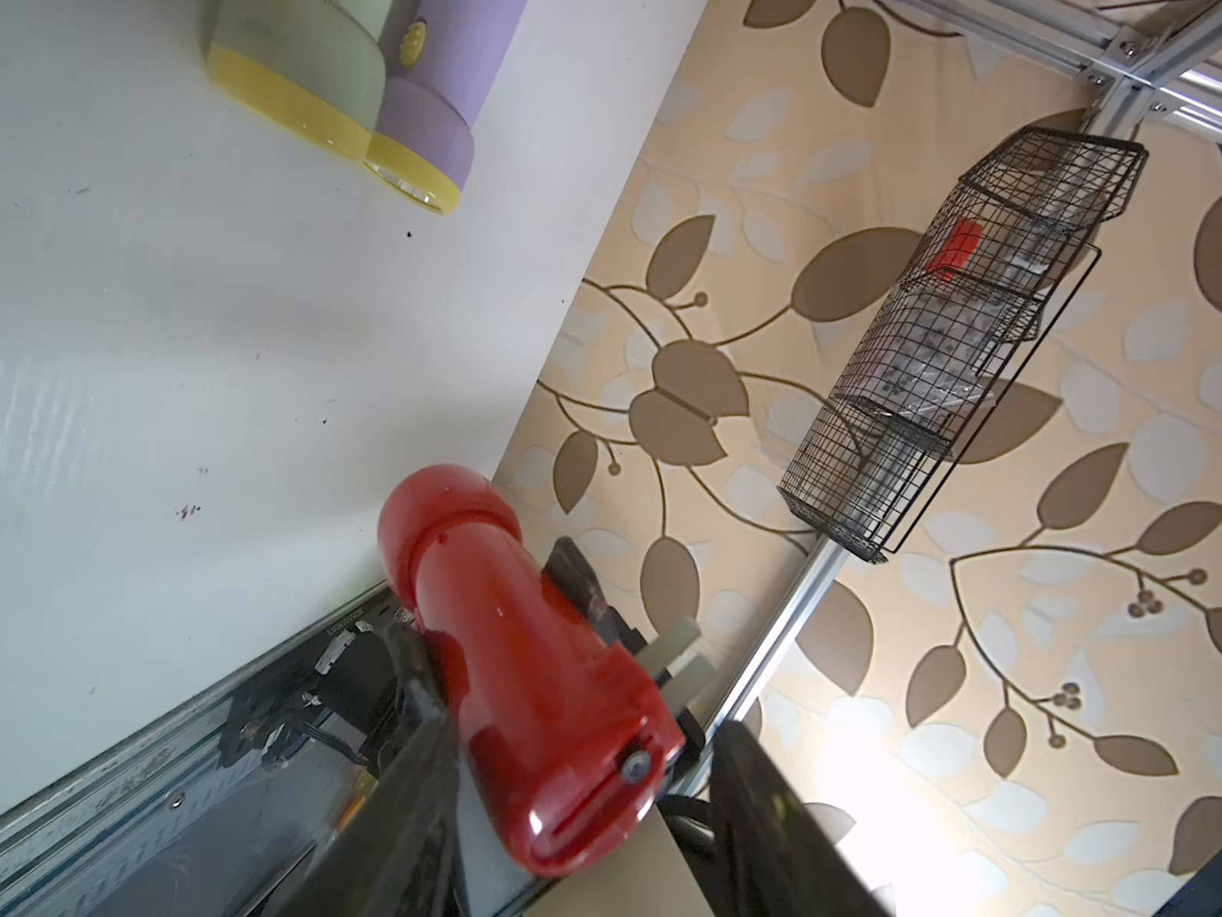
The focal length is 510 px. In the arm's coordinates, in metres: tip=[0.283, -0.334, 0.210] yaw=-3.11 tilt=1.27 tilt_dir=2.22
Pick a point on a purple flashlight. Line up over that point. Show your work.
Purple flashlight: at (453, 49)
Going straight down, the gripper lands at: (584, 746)
Gap right in the picture ≈ 0.174 m (measured parallel to the ground, though from here the point appears left of the landing spot)
Gap up in the picture ≈ -0.068 m (measured parallel to the ground, though from here the point appears above the landing spot)
Picture right, in the arm's axes = (cos(yaw), sin(yaw)) = (cos(-3.11), sin(-3.11)) = (-1.000, -0.032)
Picture up, in the arm's axes = (-sin(yaw), cos(yaw)) = (0.032, -1.000)
Move = gap right × picture right + gap up × picture up = 0.174 × (-1.000, -0.032) + (-0.068) × (0.032, -1.000) = (-0.176, 0.062) m
Target = tip + move = (0.283, -0.334) + (-0.176, 0.062) = (0.107, -0.272) m
Distance to move = √((-0.176)² + 0.062²) = 0.187 m
Lined up before the move (within 0.02 m)? 0.187 ≥ 0.02, so no
